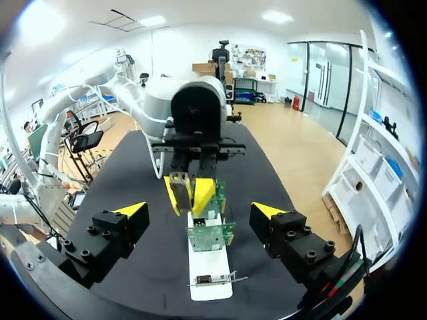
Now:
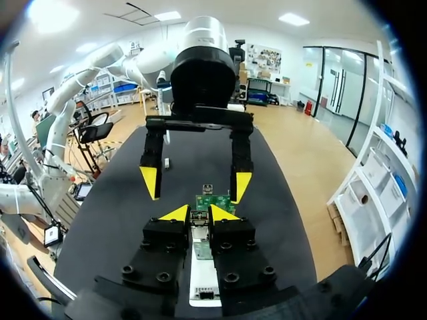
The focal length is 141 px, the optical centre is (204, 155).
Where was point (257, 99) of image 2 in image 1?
[244, 98]
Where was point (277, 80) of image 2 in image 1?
[263, 78]
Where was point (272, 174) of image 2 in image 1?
[262, 169]
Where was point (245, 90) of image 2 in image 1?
[231, 90]
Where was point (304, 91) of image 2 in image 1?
[291, 87]
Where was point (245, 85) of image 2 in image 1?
[231, 85]
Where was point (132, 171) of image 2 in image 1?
[124, 177]
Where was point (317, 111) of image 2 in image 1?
[304, 106]
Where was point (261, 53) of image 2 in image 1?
[246, 52]
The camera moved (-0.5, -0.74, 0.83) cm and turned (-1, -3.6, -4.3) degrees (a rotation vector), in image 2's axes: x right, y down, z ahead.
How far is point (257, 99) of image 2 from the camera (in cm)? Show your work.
Same point in image 1: (244, 98)
Lens distortion: too large to triangulate
Depth by eye ≈ 355.6 cm
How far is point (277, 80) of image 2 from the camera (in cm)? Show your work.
Same point in image 1: (263, 78)
Lens distortion: too large to triangulate
Depth by eye ≈ 357.9 cm
